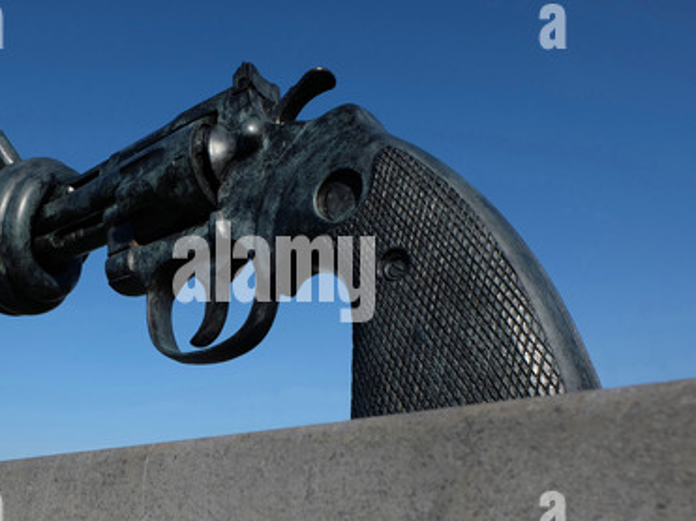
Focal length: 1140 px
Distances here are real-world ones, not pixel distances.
Point (15, 223) and point (0, 270) are 23 cm apart.
The trigger at pixel (216, 310) has a depth from the camera of 367 cm.
Of the knotted gun sculpture and the gun grip, the one in front from the camera's view is the gun grip.
The depth at the trigger guard is 361 cm.
Point (15, 223) is at a depth of 472 cm.
